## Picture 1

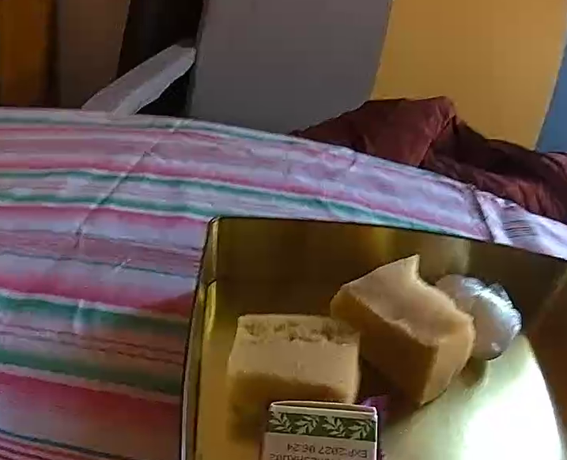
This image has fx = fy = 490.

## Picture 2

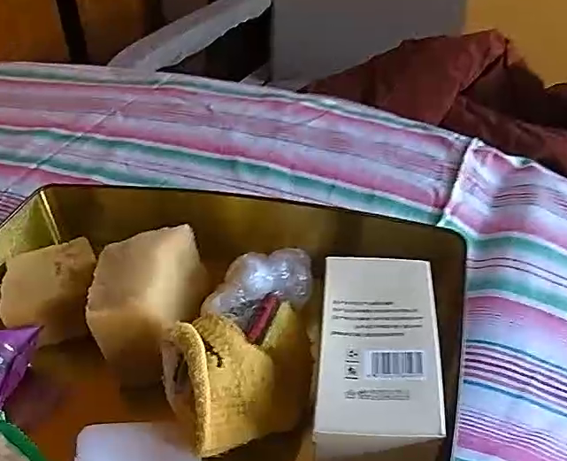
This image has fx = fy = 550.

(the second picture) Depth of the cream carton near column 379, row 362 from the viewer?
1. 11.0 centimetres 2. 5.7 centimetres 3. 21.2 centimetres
3
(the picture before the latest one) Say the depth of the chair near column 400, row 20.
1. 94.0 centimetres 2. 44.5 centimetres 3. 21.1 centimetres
1
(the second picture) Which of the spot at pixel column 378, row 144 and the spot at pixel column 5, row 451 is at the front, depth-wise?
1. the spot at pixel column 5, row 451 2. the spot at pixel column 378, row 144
1
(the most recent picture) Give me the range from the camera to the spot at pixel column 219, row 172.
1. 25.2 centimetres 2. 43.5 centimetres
2
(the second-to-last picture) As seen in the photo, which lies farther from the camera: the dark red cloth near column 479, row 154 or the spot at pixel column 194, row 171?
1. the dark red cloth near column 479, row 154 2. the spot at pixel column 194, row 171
1
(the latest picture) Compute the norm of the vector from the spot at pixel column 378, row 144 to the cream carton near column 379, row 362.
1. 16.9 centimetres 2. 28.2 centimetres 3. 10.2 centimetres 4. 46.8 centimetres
2
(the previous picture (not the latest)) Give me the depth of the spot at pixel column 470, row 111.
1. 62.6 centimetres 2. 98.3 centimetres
2
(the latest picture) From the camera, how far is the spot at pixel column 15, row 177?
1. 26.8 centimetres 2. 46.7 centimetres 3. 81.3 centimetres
2
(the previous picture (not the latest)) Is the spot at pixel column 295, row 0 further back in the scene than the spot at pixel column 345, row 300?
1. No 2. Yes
2
